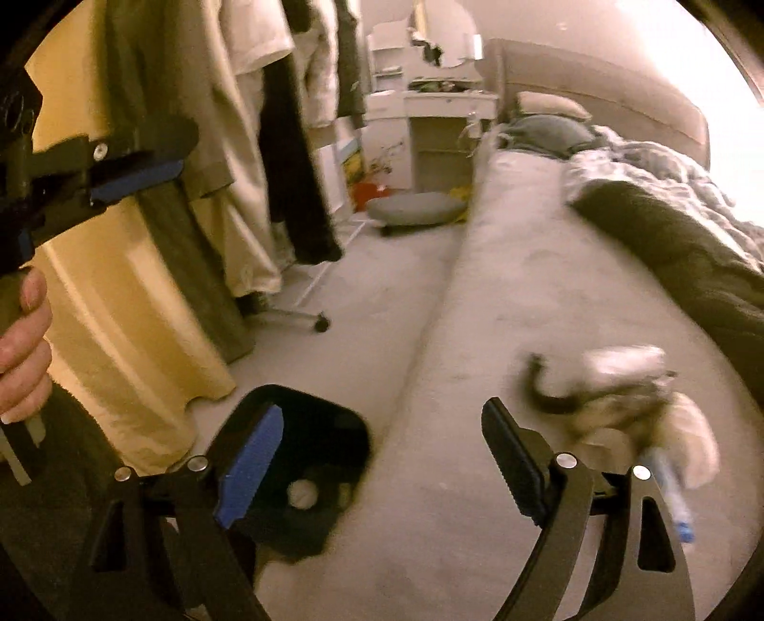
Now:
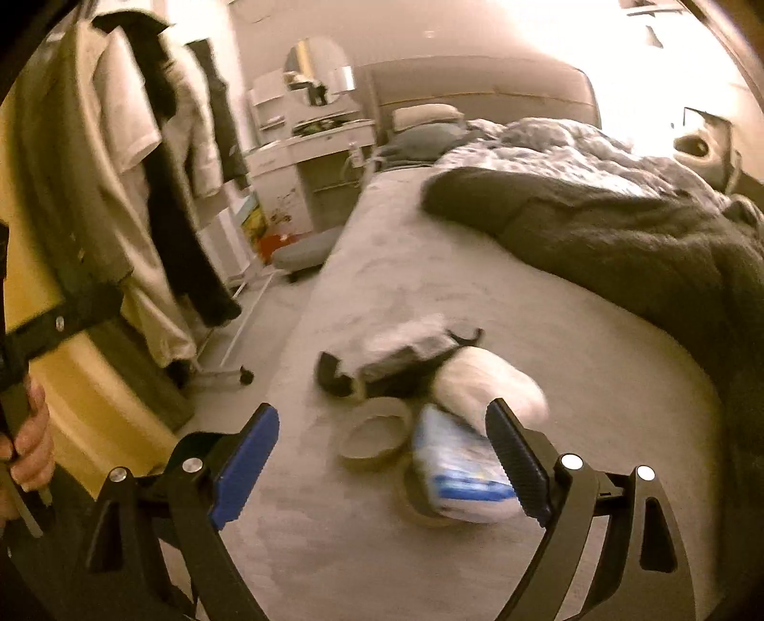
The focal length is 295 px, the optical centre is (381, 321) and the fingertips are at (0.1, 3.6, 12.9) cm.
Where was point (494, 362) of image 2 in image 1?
[700, 415]
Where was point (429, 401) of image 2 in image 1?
[656, 443]
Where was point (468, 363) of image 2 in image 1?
[689, 413]
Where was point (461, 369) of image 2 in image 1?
[685, 418]
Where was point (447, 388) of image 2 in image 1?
[677, 434]
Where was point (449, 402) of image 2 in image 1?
[674, 448]
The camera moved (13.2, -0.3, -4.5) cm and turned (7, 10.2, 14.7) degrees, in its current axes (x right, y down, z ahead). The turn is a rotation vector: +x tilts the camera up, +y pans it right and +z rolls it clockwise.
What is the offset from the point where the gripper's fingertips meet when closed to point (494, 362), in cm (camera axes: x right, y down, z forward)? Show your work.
In image 1: (700, 415)
Lens distortion: too large to triangulate
Estimated depth ≈ 17.1 cm
Right of the camera ≈ 7.0 cm
Down from the camera ≈ 2.5 cm
From the fingertips = (right, down, depth) − fingertips = (7.0, 2.5, 17.1) − (0.1, 3.6, 12.9) = (6.9, -1.1, 4.2) cm
Between the fingers? no
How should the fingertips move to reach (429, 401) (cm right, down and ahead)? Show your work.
In image 1: (656, 443)
Lens distortion: too large to triangulate
Estimated depth ≈ 17.9 cm
Right of the camera ≈ 3.1 cm
Down from the camera ≈ 5.1 cm
From the fingertips = (right, down, depth) − fingertips = (3.1, 5.1, 17.9) − (0.1, 3.6, 12.9) = (3.0, 1.5, 5.0) cm
Between the fingers? no
